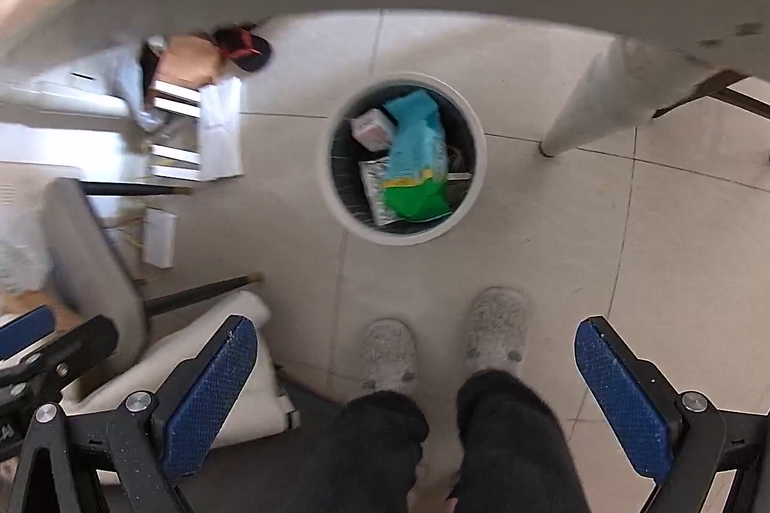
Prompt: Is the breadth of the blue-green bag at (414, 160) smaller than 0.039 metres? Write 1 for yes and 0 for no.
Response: 0

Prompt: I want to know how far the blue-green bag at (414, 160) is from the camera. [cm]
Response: 53.8 centimetres

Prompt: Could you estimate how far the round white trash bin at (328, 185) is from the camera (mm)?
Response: 553 millimetres

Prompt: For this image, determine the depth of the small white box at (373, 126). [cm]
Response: 57.0 centimetres

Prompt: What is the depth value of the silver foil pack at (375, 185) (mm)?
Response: 588 millimetres

